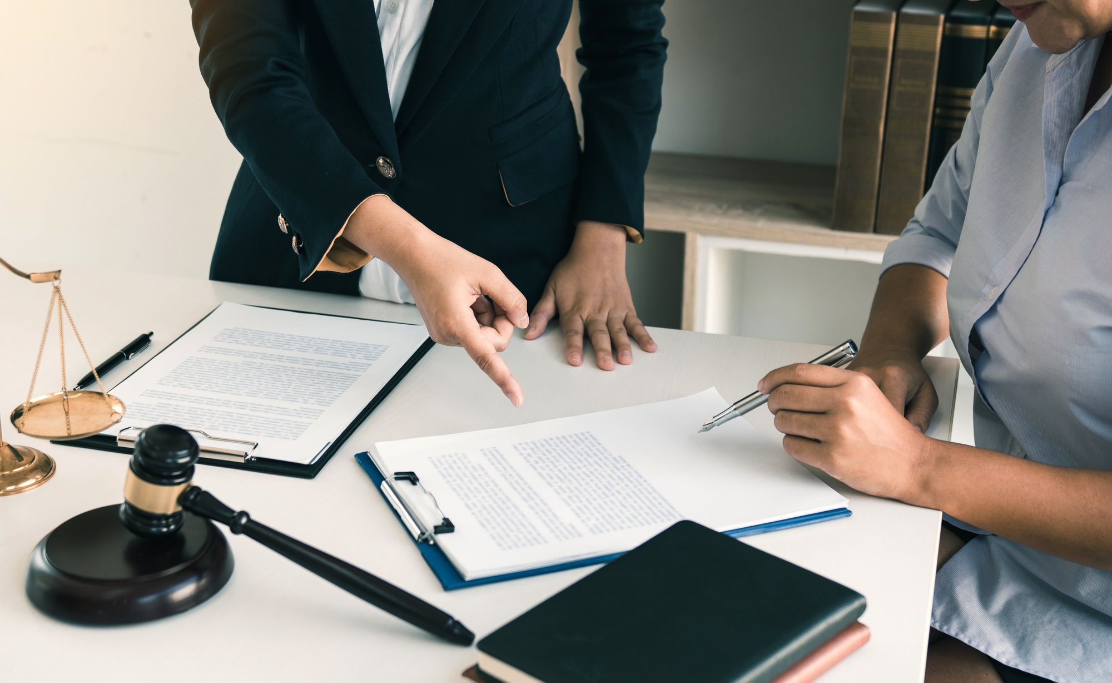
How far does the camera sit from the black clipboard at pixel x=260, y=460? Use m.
1.01 meters
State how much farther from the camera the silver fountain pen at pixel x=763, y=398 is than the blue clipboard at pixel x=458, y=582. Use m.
0.17 meters
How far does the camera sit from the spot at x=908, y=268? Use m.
1.26 meters
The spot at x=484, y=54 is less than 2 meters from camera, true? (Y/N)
Y
